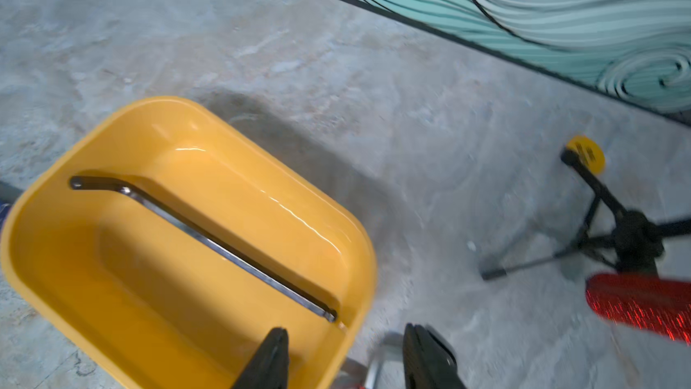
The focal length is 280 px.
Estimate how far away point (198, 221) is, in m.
0.259
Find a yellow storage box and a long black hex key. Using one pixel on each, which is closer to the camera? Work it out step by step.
Yellow storage box: at (69, 282), depth ≈ 21.1 cm
Long black hex key: at (214, 244), depth ≈ 25.0 cm
Comparison: 21.1 < 25.0
Answer: yellow storage box
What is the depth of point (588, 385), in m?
0.265
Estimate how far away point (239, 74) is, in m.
0.319
